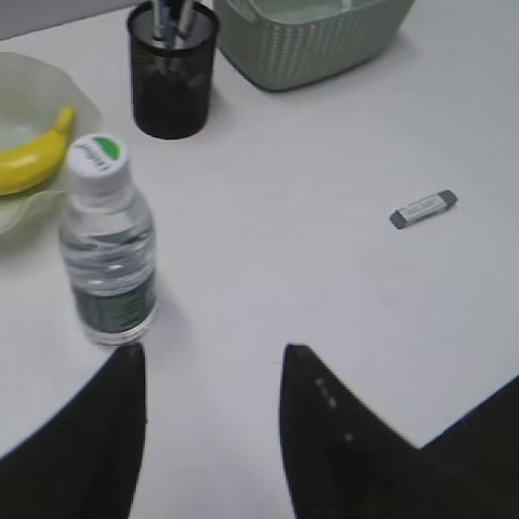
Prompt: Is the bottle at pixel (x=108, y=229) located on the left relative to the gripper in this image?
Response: Yes.

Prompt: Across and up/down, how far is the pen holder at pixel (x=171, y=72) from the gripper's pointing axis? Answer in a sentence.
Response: The alignment correction needed for the pen holder at pixel (x=171, y=72) in the gripper frame is 31 mm left and 44 mm up.

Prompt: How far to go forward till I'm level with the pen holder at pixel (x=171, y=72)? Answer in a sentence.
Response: The along-axis distance from the fingertips to the pen holder at pixel (x=171, y=72) works out to 383 mm.

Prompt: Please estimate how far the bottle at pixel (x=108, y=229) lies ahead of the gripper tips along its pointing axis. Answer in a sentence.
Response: The fingertips would draw even with the bottle at pixel (x=108, y=229) after a forward move of 172 mm.

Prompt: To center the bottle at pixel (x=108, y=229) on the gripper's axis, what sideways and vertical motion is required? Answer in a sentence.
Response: To center the bottle at pixel (x=108, y=229) on the tool axis, the gripper moves 54 mm left and 23 mm down.

